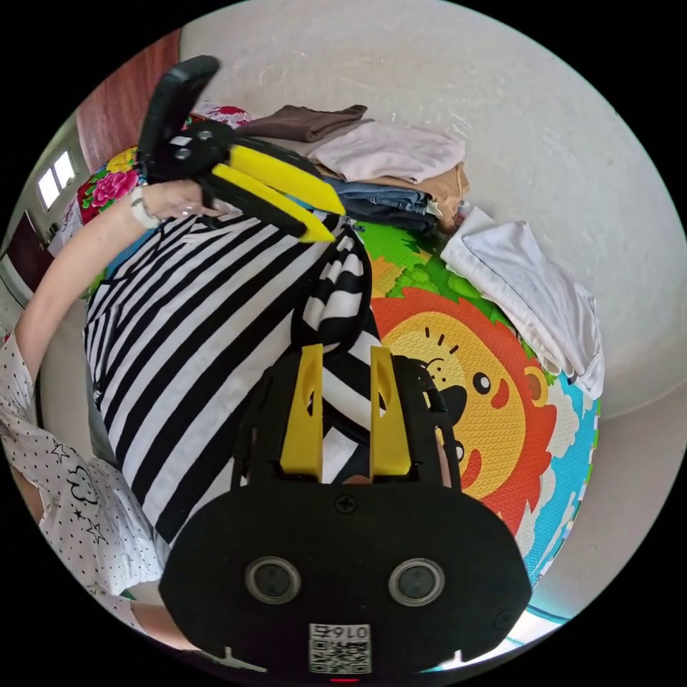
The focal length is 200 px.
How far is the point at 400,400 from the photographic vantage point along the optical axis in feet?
0.269

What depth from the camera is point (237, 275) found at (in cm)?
34.2

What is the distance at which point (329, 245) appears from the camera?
14.47 inches

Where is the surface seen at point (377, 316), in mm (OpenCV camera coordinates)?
(51, -57, 326)

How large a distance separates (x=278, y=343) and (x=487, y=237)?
487mm

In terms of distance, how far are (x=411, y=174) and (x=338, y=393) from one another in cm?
42.1

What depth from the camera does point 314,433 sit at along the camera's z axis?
0.070 metres

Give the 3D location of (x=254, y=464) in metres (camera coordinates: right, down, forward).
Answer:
(-0.031, 0.038, 0.058)

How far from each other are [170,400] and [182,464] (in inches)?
3.93

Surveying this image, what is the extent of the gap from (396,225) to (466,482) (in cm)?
52.2

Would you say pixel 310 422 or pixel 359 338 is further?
pixel 359 338

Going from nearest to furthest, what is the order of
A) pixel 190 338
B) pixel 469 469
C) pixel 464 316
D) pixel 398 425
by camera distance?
1. pixel 398 425
2. pixel 469 469
3. pixel 190 338
4. pixel 464 316

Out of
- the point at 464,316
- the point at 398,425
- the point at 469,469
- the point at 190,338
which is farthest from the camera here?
the point at 464,316

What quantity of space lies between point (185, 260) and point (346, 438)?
505 millimetres

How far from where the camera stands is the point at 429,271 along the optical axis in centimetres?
38.3

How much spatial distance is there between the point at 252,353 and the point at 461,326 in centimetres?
35.7

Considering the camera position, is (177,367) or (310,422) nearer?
(310,422)

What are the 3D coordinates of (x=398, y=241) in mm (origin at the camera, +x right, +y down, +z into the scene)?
(121, -251, 416)

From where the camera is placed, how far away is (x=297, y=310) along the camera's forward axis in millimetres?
310

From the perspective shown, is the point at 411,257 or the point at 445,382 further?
the point at 411,257

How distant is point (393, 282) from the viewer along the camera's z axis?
36.2cm

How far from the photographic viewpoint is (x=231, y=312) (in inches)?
12.12

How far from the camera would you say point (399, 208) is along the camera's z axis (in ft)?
1.261
